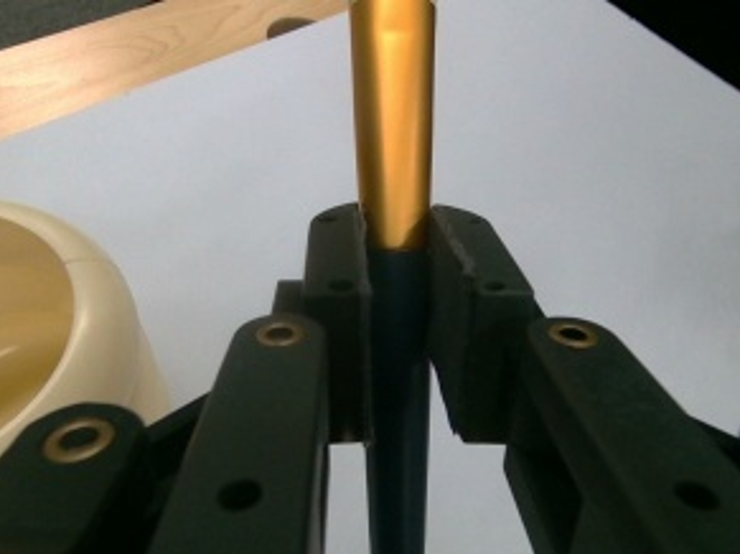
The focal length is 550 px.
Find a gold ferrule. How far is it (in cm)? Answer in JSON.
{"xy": [395, 168], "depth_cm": 10.1}
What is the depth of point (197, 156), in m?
0.317
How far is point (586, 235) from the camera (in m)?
0.329
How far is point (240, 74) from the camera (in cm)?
35.9
